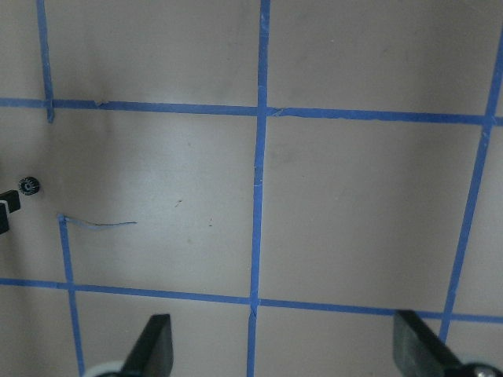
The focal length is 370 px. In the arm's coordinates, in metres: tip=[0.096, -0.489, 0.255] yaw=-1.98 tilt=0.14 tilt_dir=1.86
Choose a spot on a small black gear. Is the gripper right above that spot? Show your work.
Small black gear: at (28, 184)
Spot straight below the gripper: (288, 191)
Gap right in the picture ≈ -0.317 m
Gap up in the picture ≈ 0.010 m
Picture right, in the arm's axes = (cos(yaw), sin(yaw)) = (cos(-1.98), sin(-1.98)) = (-0.398, -0.917)
Picture up, in the arm's axes = (-sin(yaw), cos(yaw)) = (0.917, -0.398)
Move = gap right × picture right + gap up × picture up = -0.317 × (-0.398, -0.917) + 0.010 × (0.917, -0.398) = (0.135, 0.287) m
Target = tip + move = (0.096, -0.489) + (0.135, 0.287) = (0.231, -0.202) m
Length of the move = √(0.135² + 0.287²) = 0.317 m
Lined up (within 0.02 m)? 0.317 ≥ 0.02, so no
